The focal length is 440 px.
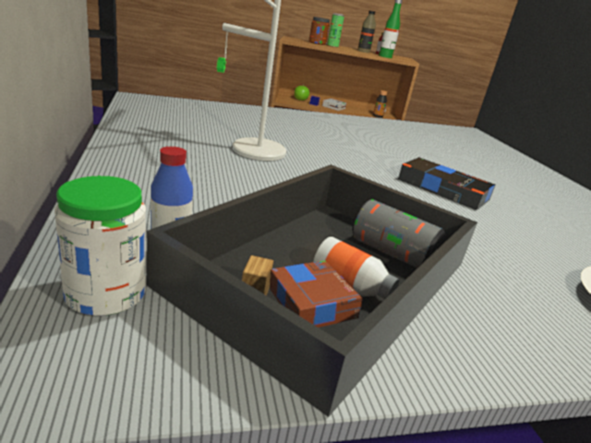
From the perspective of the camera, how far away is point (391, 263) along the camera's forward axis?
25.58 inches

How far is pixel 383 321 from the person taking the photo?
0.424 m

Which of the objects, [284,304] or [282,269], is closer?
[284,304]

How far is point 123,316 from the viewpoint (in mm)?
473

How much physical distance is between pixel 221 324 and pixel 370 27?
1.789m

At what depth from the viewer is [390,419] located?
413 millimetres

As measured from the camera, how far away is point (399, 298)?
1.474ft

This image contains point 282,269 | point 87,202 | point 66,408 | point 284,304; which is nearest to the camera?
point 66,408

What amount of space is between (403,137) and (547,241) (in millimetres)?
579

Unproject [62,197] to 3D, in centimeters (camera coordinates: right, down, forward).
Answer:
(-21.8, -2.2, 41.5)

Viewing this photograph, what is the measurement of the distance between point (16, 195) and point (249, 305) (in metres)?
0.494

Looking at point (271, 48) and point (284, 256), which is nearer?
point (284, 256)

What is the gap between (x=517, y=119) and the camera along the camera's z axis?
4.502 feet

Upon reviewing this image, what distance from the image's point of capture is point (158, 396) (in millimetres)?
392

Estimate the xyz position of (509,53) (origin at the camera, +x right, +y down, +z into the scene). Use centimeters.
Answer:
(68.1, -53.7, 141.6)

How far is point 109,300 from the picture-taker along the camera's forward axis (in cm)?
45.6

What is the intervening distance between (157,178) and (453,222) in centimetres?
42.4
